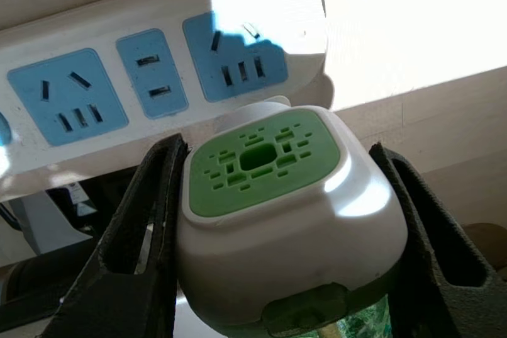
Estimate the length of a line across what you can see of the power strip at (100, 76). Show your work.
True span ≈ 5.6 cm
Edge pixels: (81, 8), (119, 144)
Apparent span = sqrt((119 - 81)^2 + (144 - 8)^2) = 141 px
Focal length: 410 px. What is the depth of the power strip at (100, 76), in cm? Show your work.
Distance from the camera = focal length * true span / apparent span = 410 * 5.6 / 141 = 16.3 cm
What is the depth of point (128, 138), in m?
0.176
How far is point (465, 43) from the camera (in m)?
0.198
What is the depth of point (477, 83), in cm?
105.8
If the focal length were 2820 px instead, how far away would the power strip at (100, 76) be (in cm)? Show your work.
Distance from the camera = focal length * true span / apparent span = 2820 * 5.6 / 141 = 112.0 cm
